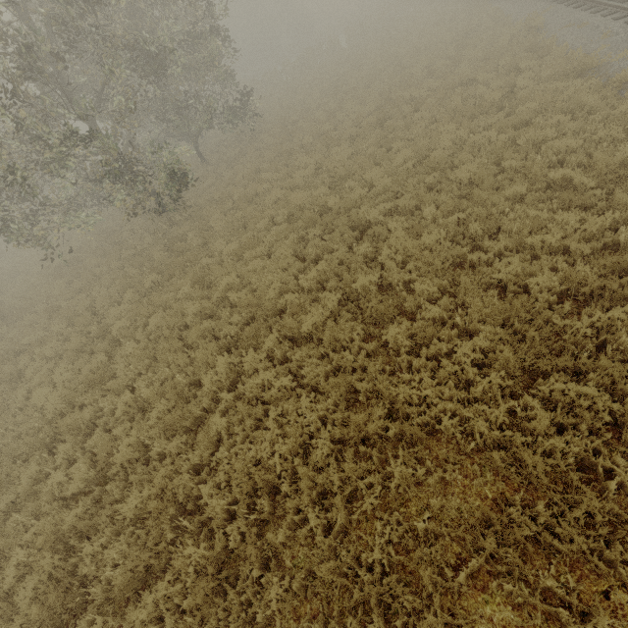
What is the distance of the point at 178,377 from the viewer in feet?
25.2

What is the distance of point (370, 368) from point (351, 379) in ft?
1.45

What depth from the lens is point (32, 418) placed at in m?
8.60

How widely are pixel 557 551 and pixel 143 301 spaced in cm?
1208

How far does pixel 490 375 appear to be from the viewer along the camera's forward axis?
505 centimetres

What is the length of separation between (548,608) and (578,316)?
4394mm

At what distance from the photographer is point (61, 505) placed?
21.7ft

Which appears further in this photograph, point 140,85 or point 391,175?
point 140,85

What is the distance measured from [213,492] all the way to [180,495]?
0.66m

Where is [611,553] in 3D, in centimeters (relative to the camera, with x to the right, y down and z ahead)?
(323, 260, 340)

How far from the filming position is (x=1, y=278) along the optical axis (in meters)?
19.5

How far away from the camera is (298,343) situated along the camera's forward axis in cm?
755

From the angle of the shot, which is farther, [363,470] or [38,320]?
[38,320]

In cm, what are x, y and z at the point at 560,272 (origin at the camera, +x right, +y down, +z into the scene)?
(462, -78, 588)

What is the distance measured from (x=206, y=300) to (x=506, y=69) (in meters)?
15.8

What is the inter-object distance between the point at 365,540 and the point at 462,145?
11212mm

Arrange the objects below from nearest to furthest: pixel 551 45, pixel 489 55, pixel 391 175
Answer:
1. pixel 391 175
2. pixel 551 45
3. pixel 489 55

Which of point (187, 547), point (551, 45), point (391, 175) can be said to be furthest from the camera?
point (551, 45)

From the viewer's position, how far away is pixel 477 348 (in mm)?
5414

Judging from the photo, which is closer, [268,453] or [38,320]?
[268,453]

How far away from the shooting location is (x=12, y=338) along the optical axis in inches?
493

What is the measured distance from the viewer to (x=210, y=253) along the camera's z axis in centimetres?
1180

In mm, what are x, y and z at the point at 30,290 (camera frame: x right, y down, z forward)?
(-13946, -1136, 15469)
